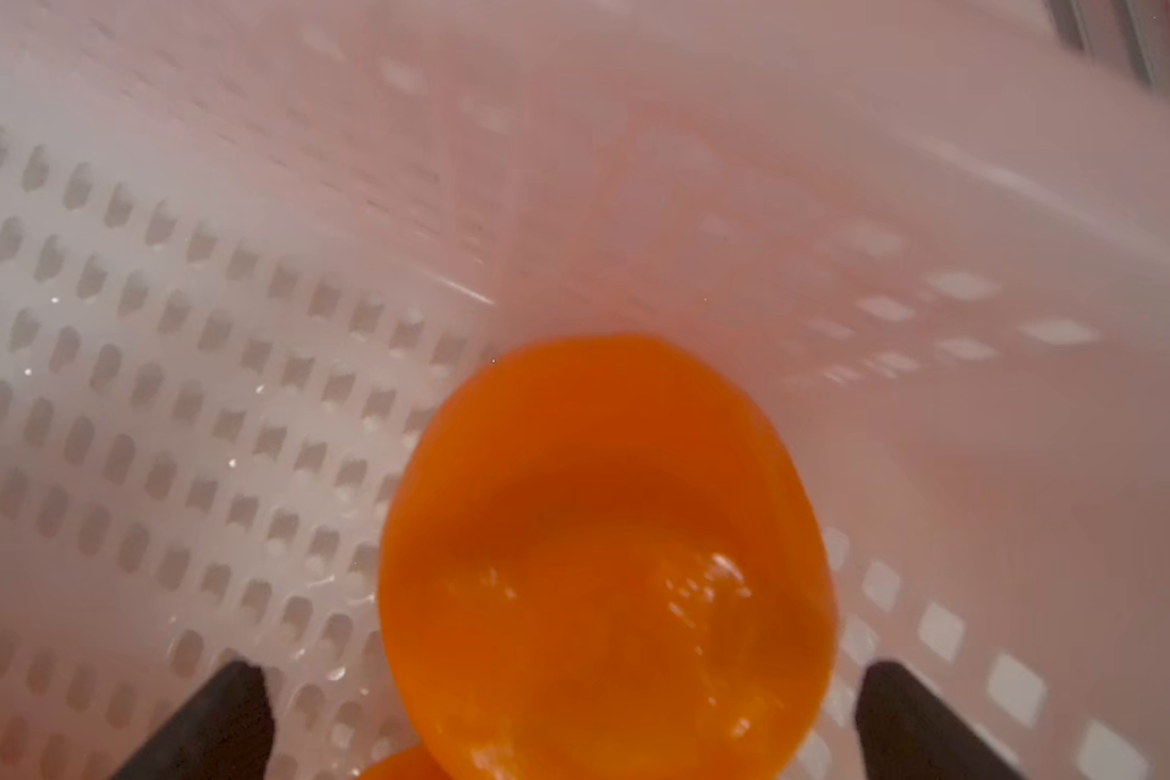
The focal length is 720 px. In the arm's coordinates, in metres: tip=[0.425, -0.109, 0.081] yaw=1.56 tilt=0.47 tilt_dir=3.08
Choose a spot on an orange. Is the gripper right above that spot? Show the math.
Orange: pixel (607, 591)
Spot straight below the gripper: (561, 675)
Gap right in the image ≈ 0.007 m
Gap up in the image ≈ 0.011 m
Image right, in the arm's axes = (cos(yaw), sin(yaw)) = (cos(1.56), sin(1.56)) = (0.011, 1.000)
Image up, in the arm's axes = (-sin(yaw), cos(yaw)) = (-1.000, 0.011)
Move = gap right × image right + gap up × image up = 0.007 × (0.011, 1.000) + 0.011 × (-1.000, 0.011) = (-0.011, 0.007) m
Goal = tip + move = (0.425, -0.109) + (-0.011, 0.007) = (0.414, -0.102) m
Length of the move = √((-0.011)² + 0.007²) = 0.013 m
Lined up (within 0.02 m)? 0.013 < 0.02, so yes
